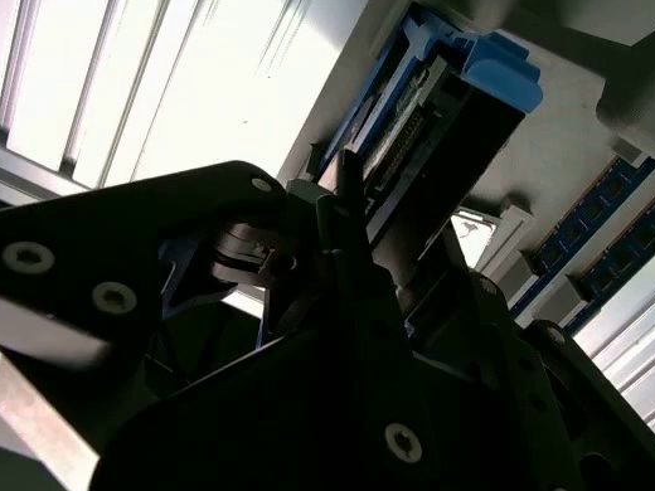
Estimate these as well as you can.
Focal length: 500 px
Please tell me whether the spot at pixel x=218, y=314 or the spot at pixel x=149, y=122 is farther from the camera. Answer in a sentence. The spot at pixel x=218, y=314 is further.
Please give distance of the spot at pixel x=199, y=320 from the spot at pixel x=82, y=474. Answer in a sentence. It's about 129.0 centimetres.
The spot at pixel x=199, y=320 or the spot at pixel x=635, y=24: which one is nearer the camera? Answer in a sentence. The spot at pixel x=635, y=24 is nearer.
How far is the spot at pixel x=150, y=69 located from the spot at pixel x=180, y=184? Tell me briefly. Looks like 19.5 centimetres.
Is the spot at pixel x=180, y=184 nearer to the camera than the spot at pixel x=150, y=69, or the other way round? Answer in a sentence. The spot at pixel x=180, y=184 is closer.
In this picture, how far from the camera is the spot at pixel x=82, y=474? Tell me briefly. Roughly 6.4 centimetres from the viewpoint.
